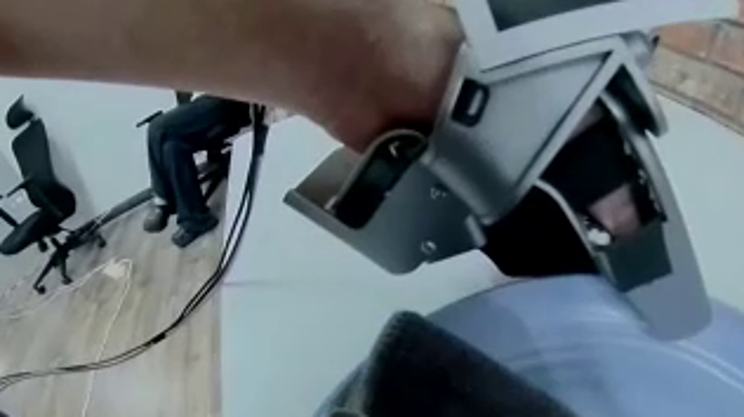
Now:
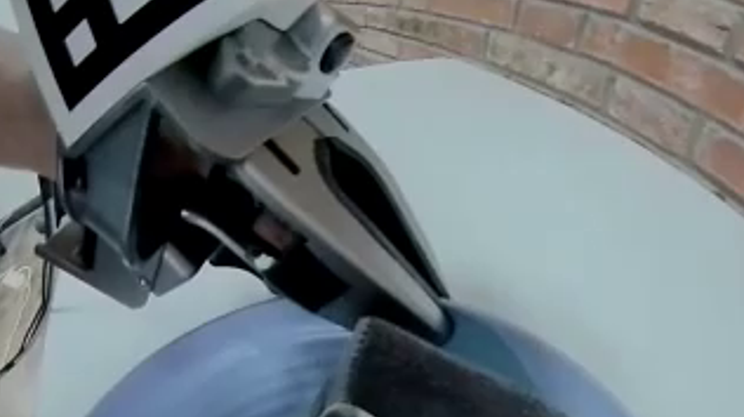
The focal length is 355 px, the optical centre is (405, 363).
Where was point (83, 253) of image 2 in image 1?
[347, 209]
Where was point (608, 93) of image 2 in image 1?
[742, 103]
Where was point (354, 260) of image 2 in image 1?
[679, 245]
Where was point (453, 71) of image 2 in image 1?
hidden
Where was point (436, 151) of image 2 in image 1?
hidden
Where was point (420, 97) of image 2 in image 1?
hidden
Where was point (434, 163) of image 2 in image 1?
hidden
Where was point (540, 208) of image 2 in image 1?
[710, 214]
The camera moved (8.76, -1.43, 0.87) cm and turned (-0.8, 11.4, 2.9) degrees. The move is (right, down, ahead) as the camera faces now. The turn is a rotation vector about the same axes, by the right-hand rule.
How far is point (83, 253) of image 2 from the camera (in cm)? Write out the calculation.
Same point in image 1: (347, 209)
Lens distortion: too large to triangulate
Depth ≈ 11.7 cm
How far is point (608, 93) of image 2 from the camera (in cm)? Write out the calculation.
Same point in image 1: (742, 103)
Lens distortion: too large to triangulate
Depth ≈ 33.9 cm
